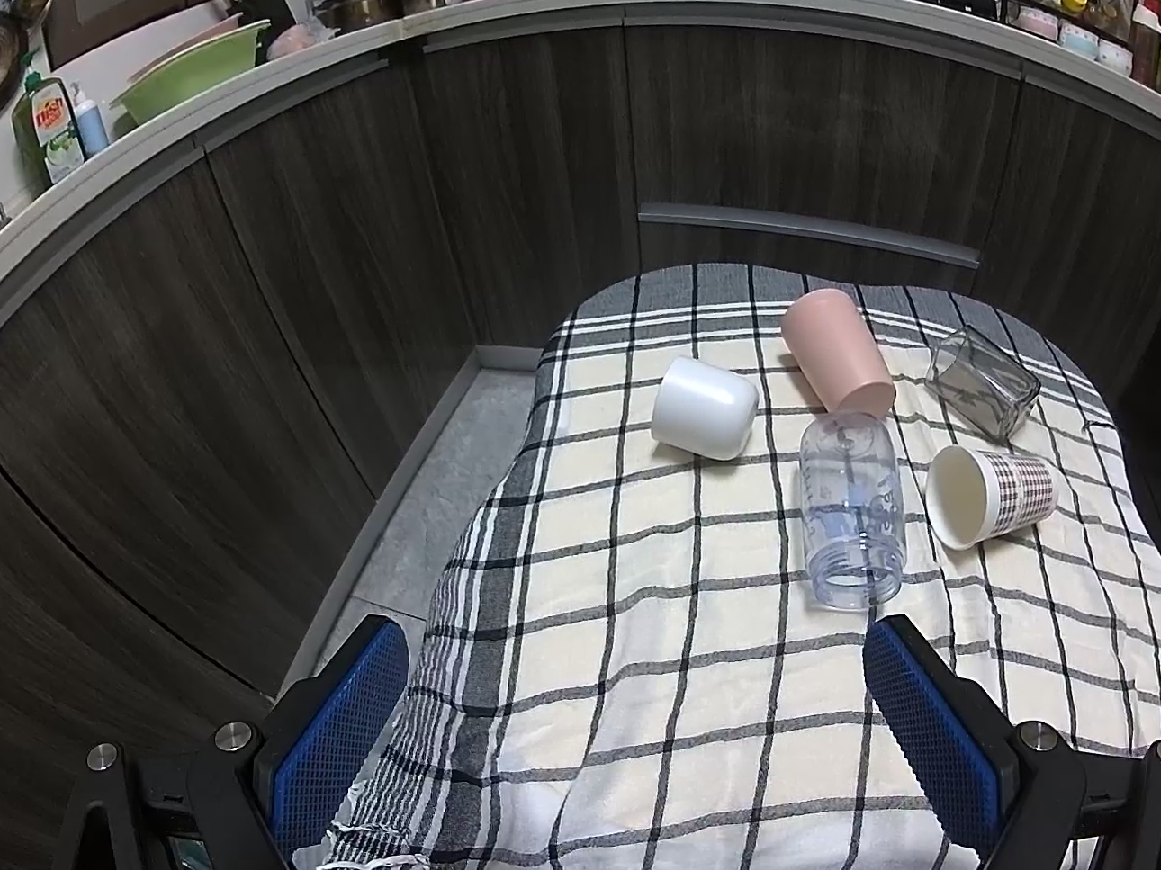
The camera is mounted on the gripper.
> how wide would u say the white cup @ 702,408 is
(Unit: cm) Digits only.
7.0
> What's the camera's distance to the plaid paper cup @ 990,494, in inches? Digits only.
11.9
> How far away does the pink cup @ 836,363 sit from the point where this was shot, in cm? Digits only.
40.7
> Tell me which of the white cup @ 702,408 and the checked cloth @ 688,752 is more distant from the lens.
white cup
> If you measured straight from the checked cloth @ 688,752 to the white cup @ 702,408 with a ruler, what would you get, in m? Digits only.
0.220
